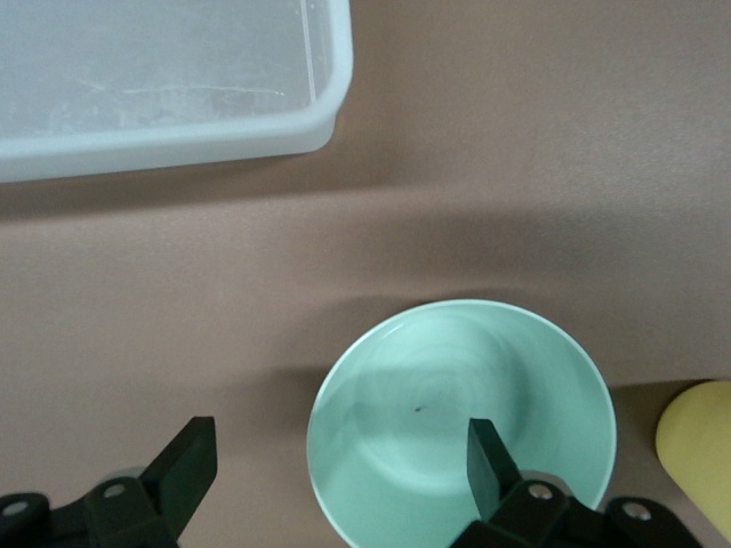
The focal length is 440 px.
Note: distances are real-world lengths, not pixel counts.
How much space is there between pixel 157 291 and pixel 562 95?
20.1cm

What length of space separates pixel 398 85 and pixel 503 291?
0.340ft

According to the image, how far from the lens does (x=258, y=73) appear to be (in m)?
0.188

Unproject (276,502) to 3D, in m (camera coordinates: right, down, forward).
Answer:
(-0.046, 0.111, 0.218)

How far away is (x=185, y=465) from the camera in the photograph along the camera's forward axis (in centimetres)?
12.7

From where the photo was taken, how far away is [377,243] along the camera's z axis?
200mm

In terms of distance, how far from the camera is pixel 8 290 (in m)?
0.199

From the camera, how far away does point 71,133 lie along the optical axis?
0.620 feet

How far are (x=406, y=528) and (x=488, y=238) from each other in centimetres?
13.6

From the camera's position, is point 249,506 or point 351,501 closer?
point 351,501

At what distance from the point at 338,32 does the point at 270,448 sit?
0.183 m

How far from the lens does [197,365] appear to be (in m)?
0.206

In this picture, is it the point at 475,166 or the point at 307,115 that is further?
the point at 475,166

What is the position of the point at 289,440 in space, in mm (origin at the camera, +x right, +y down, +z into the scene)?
(-38, 78, 213)

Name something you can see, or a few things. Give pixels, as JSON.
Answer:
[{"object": "mint-green round bowl", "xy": [463, 417]}]

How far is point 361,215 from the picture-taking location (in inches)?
7.80

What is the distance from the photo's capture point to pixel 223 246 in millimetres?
199

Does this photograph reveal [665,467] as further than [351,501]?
Yes
